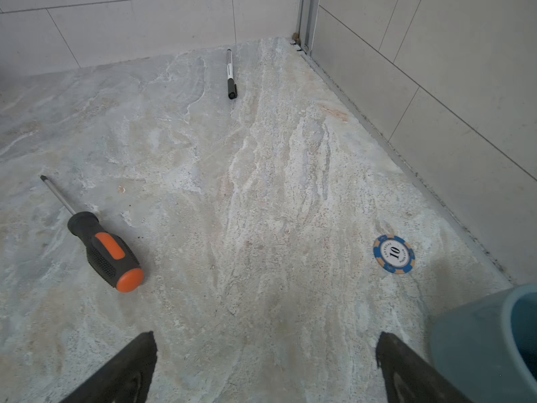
> How far must you still advance to be level with the marker pen?
about 38.2 cm
> What's the spacing between the jaw tips and the screwdriver?
about 16.4 cm
> Determine the lateral and vertical displacement of the end effector required to align it with the marker pen in the gripper frame.
left: 7.0 cm and up: 11.4 cm
